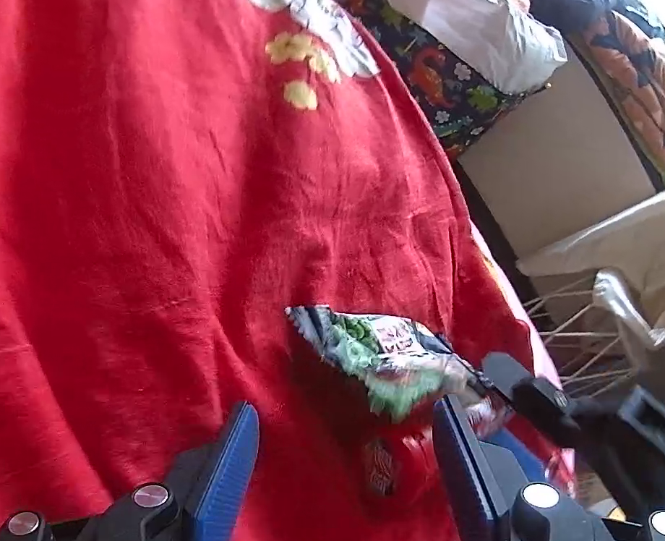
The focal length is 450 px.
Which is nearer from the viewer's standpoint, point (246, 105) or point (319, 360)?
point (319, 360)

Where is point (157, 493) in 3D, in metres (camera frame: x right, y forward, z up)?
(-0.034, 0.074, -0.042)

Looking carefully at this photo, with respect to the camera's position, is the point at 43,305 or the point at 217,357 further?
the point at 217,357

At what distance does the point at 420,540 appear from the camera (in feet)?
0.491

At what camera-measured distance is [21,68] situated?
4.44 inches

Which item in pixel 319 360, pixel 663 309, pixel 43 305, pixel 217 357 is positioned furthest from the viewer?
pixel 663 309

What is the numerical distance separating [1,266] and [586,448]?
20.5cm

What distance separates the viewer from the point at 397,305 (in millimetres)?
190

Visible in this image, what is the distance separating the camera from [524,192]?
52.92 inches

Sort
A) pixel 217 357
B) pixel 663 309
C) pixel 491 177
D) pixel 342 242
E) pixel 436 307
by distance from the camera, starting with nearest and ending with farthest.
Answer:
pixel 217 357 < pixel 342 242 < pixel 436 307 < pixel 663 309 < pixel 491 177

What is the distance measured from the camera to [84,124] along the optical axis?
0.117m

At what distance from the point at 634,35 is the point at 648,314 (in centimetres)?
85.8

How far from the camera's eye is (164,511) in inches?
2.73

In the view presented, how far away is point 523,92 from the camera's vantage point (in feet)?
3.184

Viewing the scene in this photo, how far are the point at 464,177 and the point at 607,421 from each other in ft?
4.557

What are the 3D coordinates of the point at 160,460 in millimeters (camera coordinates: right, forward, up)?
(-41, 93, -44)

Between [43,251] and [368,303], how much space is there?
0.123 metres

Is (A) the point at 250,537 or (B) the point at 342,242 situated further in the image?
(B) the point at 342,242

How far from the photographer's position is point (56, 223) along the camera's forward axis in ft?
0.334

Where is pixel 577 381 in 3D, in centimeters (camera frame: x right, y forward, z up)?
(76.0, 119.9, -33.1)

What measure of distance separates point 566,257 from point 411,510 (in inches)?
47.69

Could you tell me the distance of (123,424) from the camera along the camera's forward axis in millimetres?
92

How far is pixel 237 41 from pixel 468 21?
2.687 feet
